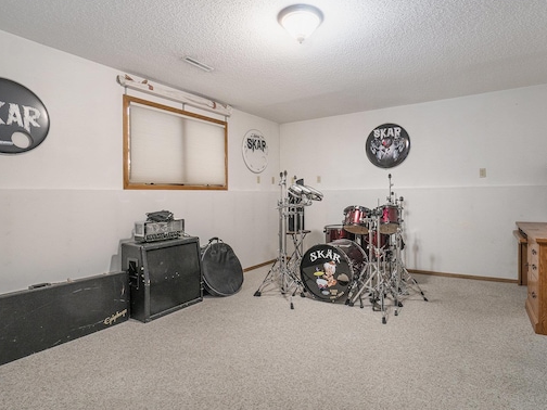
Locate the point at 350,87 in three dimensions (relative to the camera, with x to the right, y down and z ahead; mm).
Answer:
(925, -1407, 3544)

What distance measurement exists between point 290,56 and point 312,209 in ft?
9.34

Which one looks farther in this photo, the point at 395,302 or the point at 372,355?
the point at 395,302

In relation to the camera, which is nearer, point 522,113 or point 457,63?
point 457,63

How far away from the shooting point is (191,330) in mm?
2685

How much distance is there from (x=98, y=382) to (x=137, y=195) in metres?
1.91

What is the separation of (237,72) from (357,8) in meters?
1.52

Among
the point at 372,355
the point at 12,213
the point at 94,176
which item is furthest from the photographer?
the point at 94,176

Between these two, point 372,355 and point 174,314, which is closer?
point 372,355

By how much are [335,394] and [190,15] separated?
2632 mm

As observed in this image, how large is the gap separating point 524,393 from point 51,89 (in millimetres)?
4090

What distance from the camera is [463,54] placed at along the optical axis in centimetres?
261

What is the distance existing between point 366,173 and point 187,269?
9.69ft

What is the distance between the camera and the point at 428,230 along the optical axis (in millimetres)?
4154

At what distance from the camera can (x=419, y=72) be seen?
3.05 m

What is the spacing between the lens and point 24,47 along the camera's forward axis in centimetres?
268

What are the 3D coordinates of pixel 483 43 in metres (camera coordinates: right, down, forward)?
(1.78, -1.37, 2.40)

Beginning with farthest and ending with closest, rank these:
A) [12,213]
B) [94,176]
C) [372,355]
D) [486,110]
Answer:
[486,110], [94,176], [12,213], [372,355]

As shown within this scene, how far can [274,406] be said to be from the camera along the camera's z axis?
1.66 meters

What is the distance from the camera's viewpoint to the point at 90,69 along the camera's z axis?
3069 millimetres

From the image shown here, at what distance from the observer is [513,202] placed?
357 centimetres

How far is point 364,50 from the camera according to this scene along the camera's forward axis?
2597mm

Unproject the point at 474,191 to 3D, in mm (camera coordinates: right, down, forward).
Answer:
(2679, -181, 3802)
